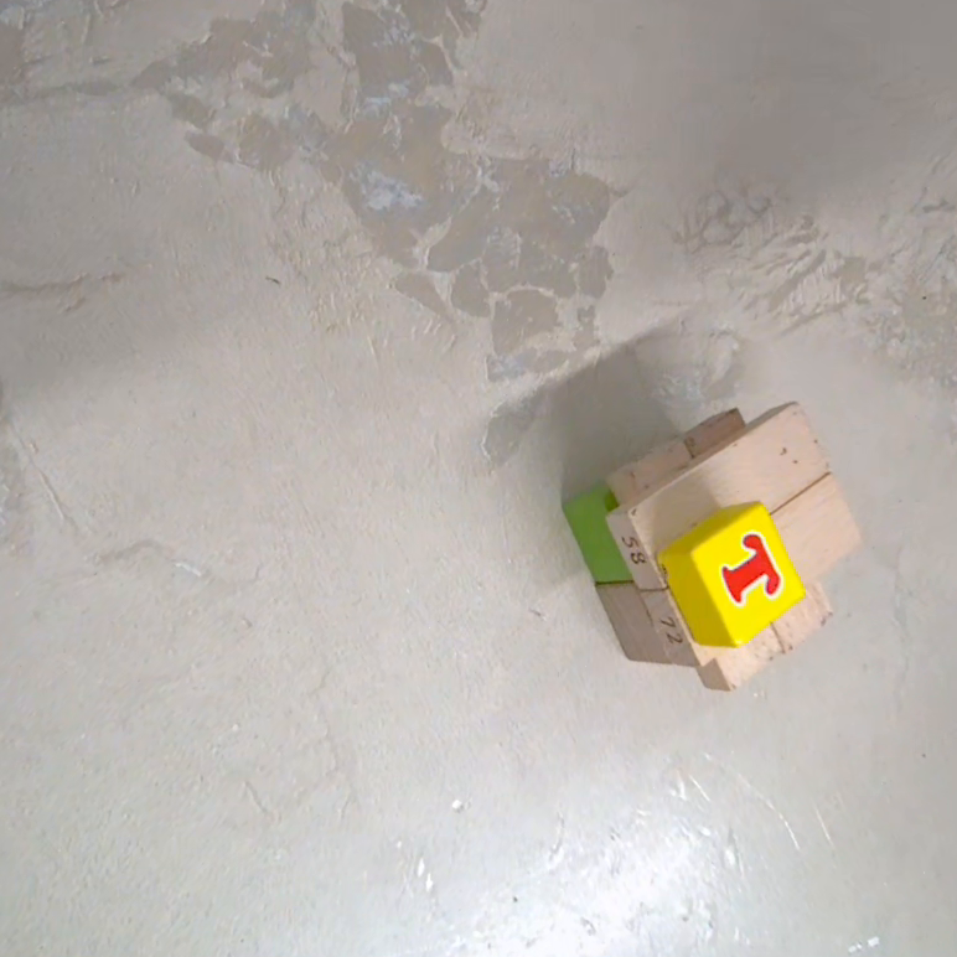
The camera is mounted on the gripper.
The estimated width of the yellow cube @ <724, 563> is 34 mm.
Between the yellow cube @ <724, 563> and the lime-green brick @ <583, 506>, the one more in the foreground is the yellow cube.
